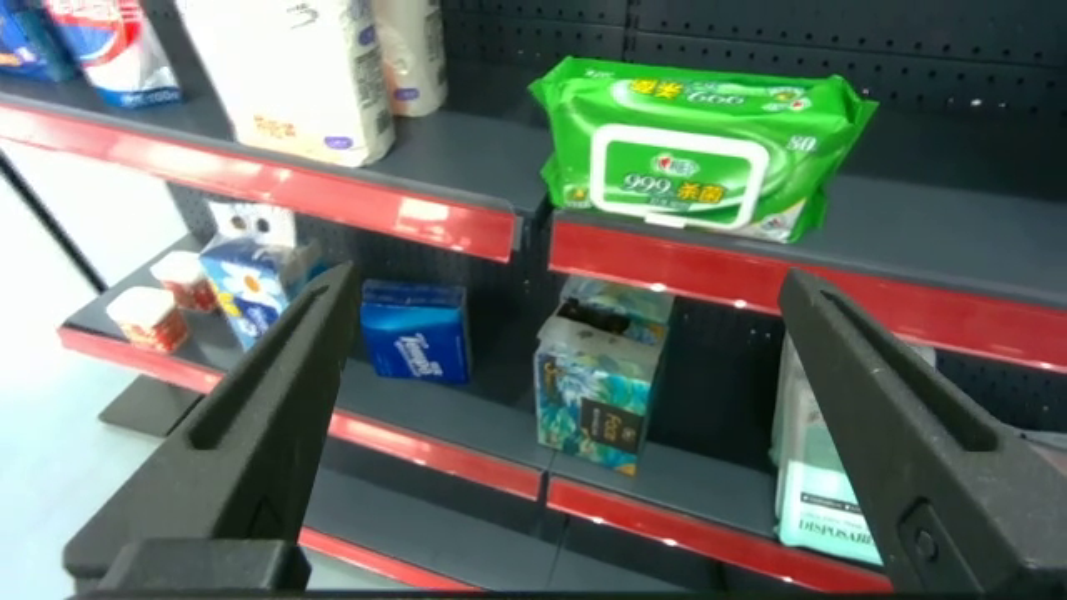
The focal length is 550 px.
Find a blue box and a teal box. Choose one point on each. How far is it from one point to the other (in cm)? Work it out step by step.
Blue box: pixel (414, 329), depth ~ 73.9 cm
Teal box: pixel (601, 375), depth ~ 58.9 cm
Gap in the image plane ~ 23.7 cm
Depth gap = 73.9 - 58.9 = 15.0 cm
Distance = sqrt(gap in the image plane**2 + depth gap**2) = sqrt(23.7**2 + 15.0**2) = 28.0 cm
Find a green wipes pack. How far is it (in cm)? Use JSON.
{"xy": [701, 147], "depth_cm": 35.5}
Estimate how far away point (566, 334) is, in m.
0.610
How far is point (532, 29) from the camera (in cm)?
63.8
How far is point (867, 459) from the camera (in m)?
0.094
